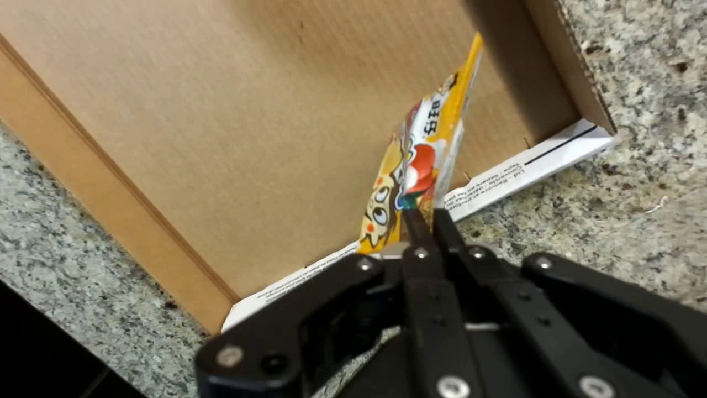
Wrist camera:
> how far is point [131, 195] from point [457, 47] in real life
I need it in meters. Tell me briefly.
About 0.271 meters, straight-line.
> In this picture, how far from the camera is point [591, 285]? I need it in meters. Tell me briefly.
About 0.111 meters from the camera.
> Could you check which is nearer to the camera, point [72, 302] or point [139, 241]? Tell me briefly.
Point [139, 241] is in front.
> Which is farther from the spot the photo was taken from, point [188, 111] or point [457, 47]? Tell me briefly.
I'd go with point [188, 111].
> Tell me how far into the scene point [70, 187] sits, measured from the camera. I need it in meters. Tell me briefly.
I'd estimate 0.292 meters.
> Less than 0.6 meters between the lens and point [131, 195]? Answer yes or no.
yes
